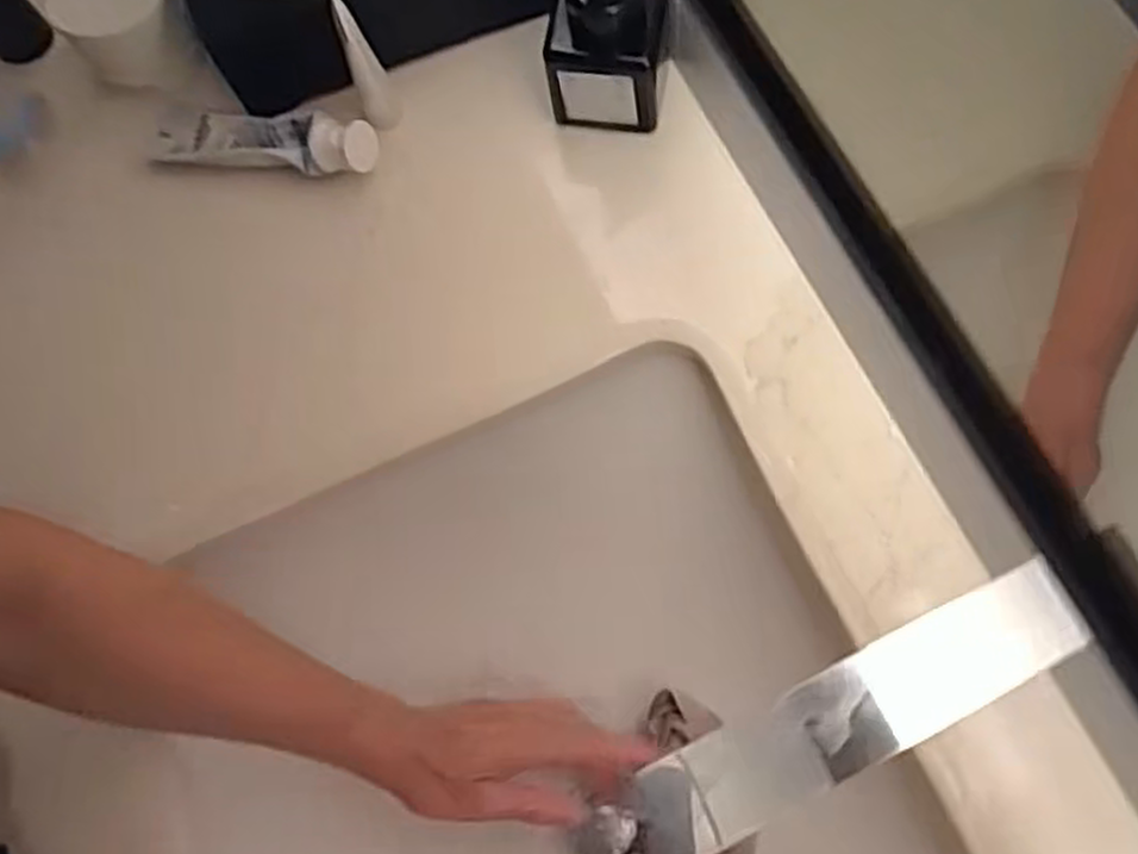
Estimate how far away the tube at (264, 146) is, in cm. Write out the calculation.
Endpoints: (156, 135), (379, 151)
True span ~ 13.9 cm
Span in pixels = sqrt((379 - 156)**2 + (151 - 135)**2) = 224 px
Focal length ~ 930 px
Distance = focal length * true span / span in pixels = 930 * 13.9 / 224 = 57.7 cm
